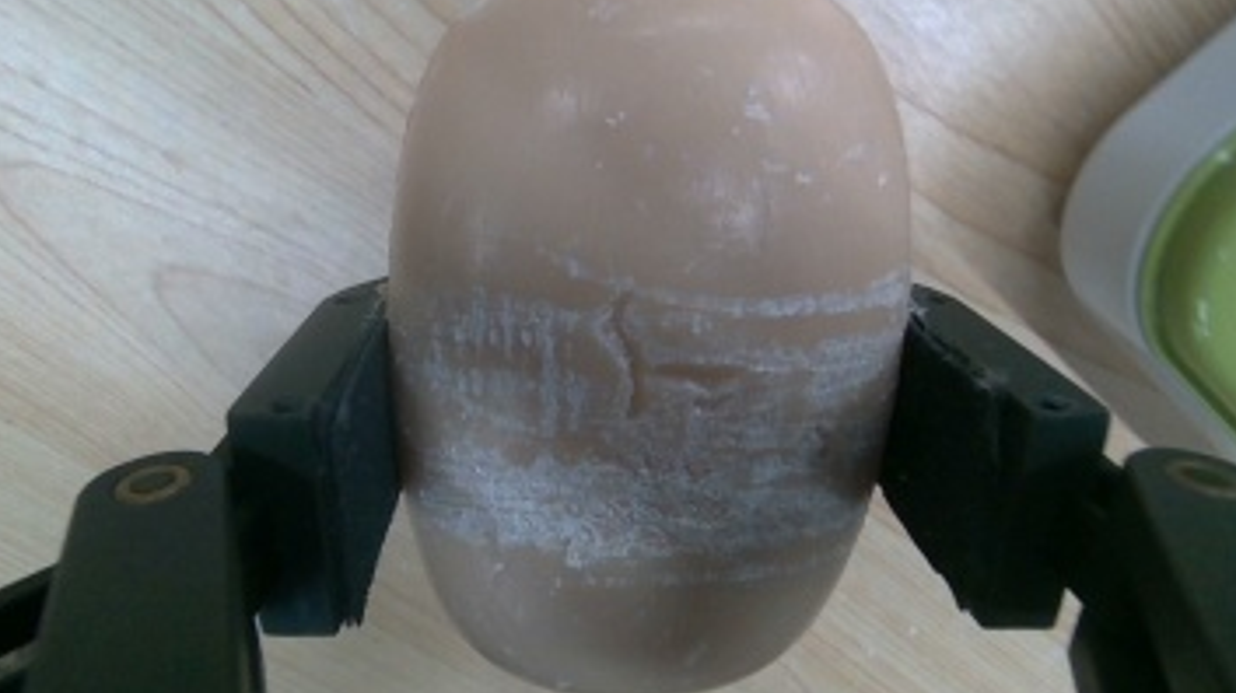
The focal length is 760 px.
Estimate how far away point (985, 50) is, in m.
0.116
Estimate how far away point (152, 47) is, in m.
0.117
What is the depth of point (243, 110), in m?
0.120
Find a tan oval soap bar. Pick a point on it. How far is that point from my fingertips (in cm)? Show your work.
Where the fingertips would meet: at (650, 351), depth ~ 11.2 cm
Tan oval soap bar: at (649, 281), depth ~ 6.3 cm
Forward = object depth - fingertip depth = 6.3 - 11.2 = -4.9 cm
Right of the fingertips ~ -0.4 cm
Down from the fingertips ~ -0.9 cm
Distance = sqrt(forward**2 + right**2 + down**2) = sqrt((-4.9)**2 + (-0.4)**2 + (-0.9)**2) = 5.0 cm
